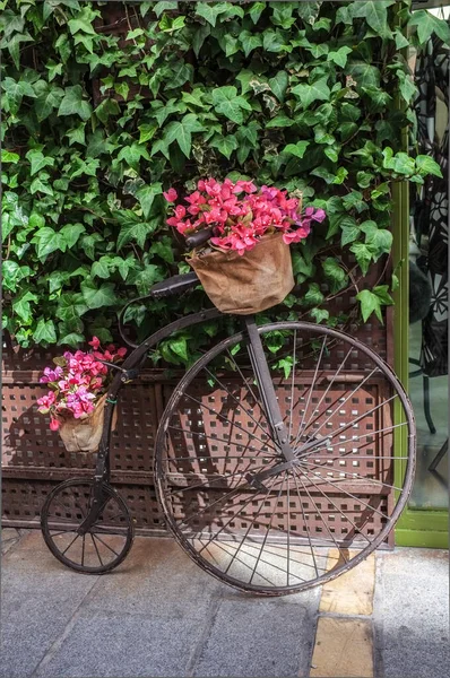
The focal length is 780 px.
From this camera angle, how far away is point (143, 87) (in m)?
3.25

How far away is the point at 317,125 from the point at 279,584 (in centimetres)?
183

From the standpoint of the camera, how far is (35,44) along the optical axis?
3318 millimetres

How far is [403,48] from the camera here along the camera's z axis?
298cm

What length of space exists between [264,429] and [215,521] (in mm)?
596

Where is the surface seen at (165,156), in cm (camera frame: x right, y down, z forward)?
(-24, -75, 321)

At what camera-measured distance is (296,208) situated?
291 centimetres

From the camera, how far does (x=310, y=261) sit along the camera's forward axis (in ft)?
10.5

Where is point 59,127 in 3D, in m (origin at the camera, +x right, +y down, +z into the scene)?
(-0.71, -0.91, 3.34)

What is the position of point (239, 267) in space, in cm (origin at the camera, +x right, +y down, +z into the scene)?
(5, -26, 280)

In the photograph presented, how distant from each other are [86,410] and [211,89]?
4.56 feet

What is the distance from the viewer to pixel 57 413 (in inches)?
124

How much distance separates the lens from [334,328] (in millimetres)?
3260

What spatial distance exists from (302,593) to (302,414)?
0.75 m

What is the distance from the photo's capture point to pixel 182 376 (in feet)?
11.1

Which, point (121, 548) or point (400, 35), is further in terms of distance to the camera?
point (121, 548)

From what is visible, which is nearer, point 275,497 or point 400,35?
point 400,35

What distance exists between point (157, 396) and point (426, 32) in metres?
1.84

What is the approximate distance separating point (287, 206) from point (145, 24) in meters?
1.07

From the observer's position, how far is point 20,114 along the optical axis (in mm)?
3350
